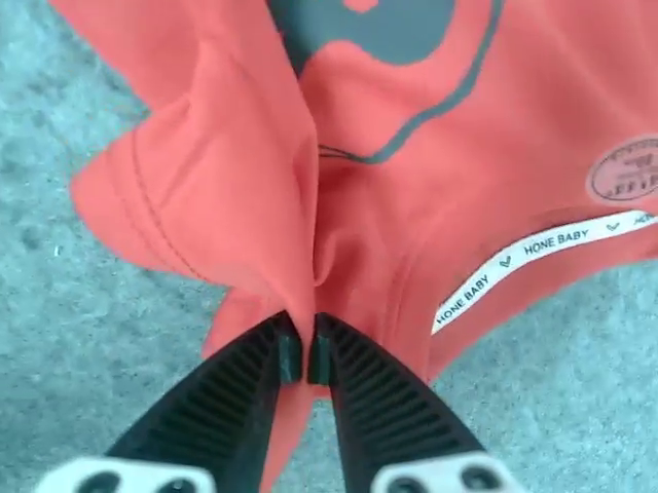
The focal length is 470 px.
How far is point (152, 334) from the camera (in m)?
0.179
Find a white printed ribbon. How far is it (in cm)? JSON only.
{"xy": [514, 263], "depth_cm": 17.7}
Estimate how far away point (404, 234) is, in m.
0.168
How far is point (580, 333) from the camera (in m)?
0.217
